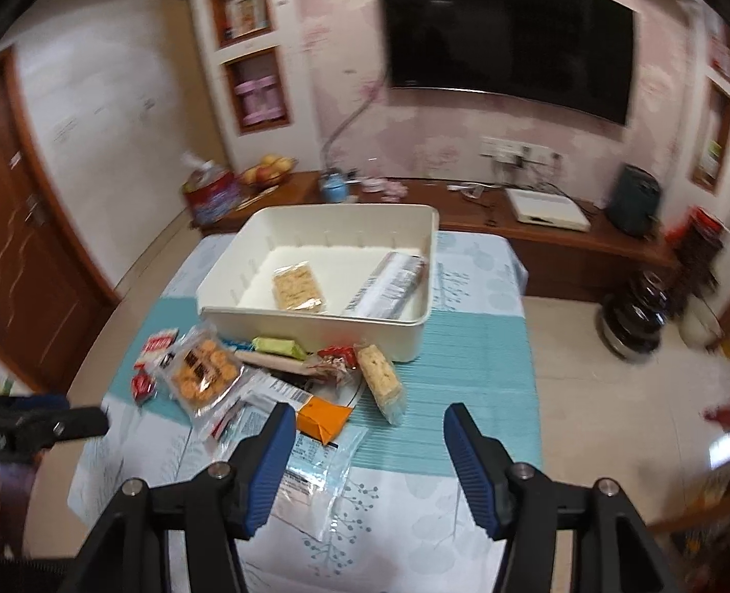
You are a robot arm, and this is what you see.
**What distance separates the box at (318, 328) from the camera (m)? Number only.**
0.346

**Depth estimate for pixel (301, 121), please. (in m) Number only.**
1.215

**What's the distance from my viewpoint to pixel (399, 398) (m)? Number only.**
0.295

